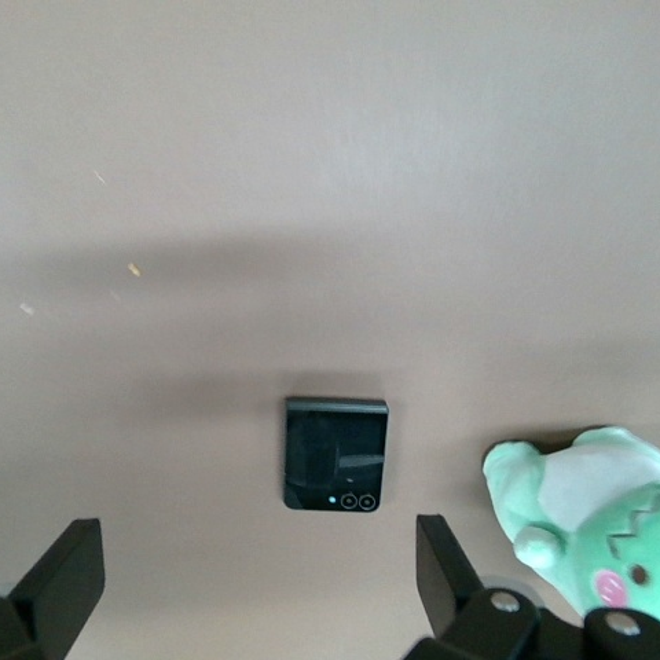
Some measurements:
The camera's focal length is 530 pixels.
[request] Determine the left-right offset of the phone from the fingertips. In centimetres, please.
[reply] right 4.0
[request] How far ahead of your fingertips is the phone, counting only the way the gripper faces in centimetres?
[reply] 19.2
